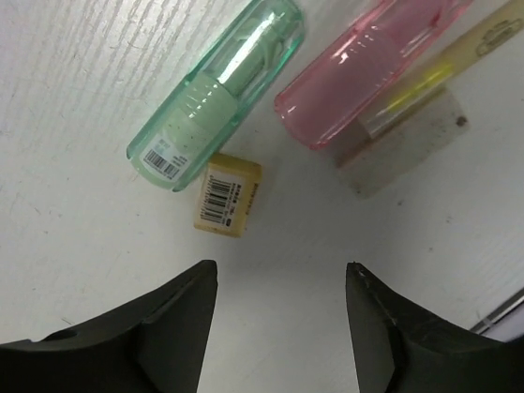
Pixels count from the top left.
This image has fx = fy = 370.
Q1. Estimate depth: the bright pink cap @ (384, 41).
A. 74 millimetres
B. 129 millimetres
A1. B.

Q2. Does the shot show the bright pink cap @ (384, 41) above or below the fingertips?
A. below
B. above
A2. B.

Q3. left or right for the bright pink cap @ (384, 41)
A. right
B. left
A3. A.

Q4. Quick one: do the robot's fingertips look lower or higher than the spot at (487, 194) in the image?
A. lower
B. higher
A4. A.

